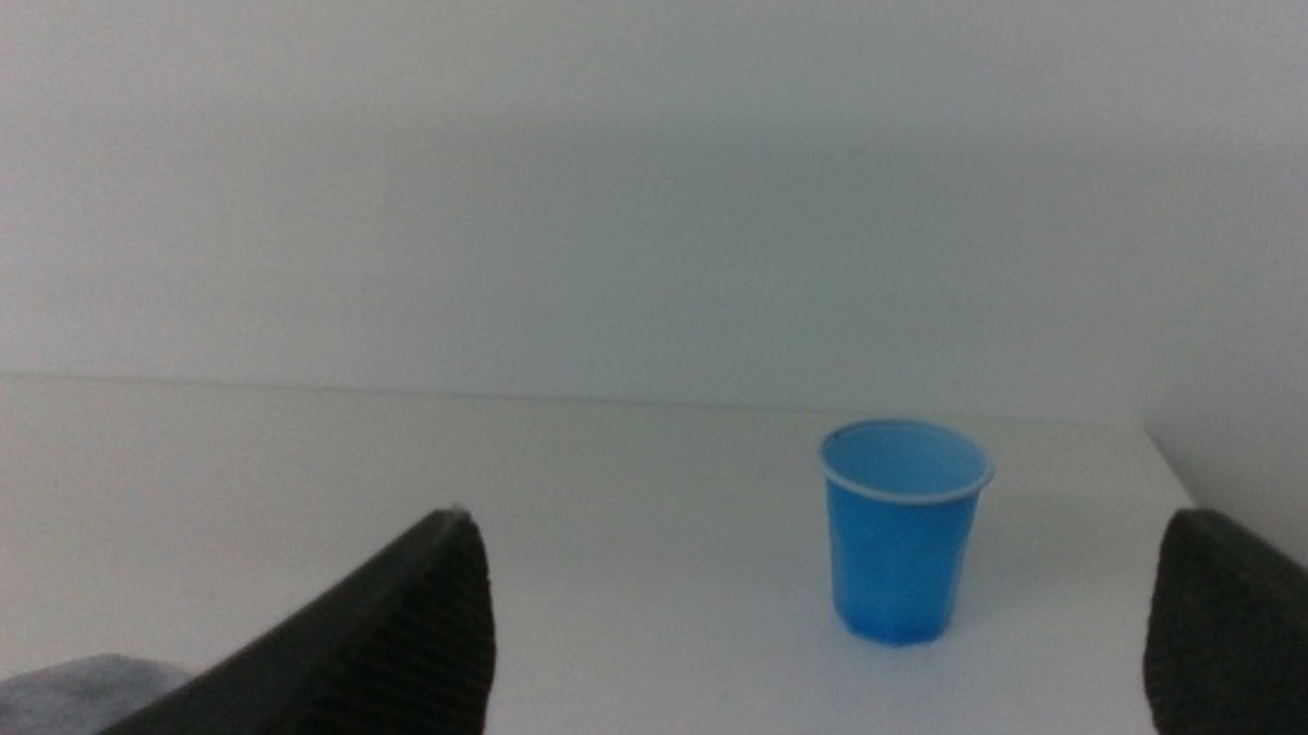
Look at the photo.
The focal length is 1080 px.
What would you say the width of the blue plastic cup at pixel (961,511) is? 5.6 cm.
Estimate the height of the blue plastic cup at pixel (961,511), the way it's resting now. 7.7 cm.
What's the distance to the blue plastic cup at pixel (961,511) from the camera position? 42.1 cm.
